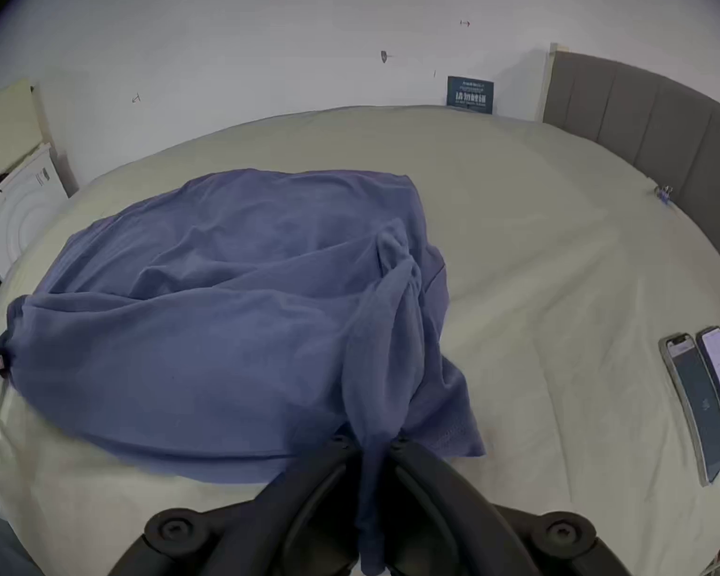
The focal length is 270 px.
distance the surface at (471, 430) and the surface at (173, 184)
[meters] 0.552 m
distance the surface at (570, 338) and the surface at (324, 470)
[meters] 0.172 m
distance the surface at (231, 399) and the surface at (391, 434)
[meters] 0.091 m
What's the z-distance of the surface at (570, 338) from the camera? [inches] 5.6 in
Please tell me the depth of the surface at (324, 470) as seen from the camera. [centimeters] 6.9 cm
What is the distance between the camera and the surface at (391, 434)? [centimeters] 9.6 cm
